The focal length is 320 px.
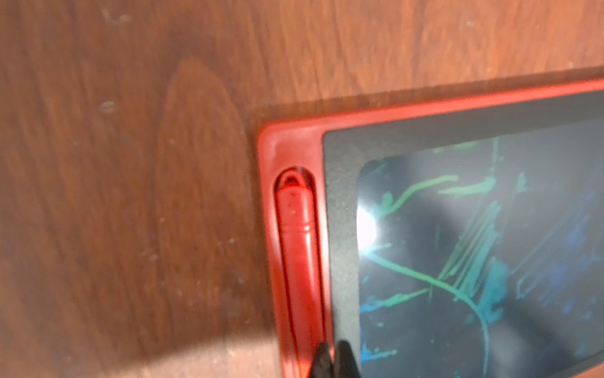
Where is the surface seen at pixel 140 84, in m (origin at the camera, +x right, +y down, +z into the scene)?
(-0.032, -0.020, 0.067)

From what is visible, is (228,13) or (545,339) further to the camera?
(545,339)

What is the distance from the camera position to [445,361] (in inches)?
4.61

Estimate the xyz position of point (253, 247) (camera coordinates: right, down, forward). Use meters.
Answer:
(-0.012, 0.014, 0.087)

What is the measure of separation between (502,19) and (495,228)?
5.9cm

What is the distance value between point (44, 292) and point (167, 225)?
3.0 centimetres

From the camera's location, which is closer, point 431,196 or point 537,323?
point 431,196

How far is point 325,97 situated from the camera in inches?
2.95

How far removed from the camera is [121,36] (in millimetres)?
63

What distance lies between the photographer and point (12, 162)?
0.068 meters

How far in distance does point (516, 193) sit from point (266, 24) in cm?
8.8

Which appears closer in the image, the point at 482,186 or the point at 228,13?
the point at 228,13

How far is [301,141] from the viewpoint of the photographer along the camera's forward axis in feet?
0.245

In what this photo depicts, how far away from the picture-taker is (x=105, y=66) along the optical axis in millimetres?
64

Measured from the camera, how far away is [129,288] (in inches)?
3.33

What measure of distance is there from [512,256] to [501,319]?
2.7 cm

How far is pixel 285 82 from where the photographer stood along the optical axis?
0.072 meters

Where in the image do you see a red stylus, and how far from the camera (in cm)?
(301, 260), 8.4 cm
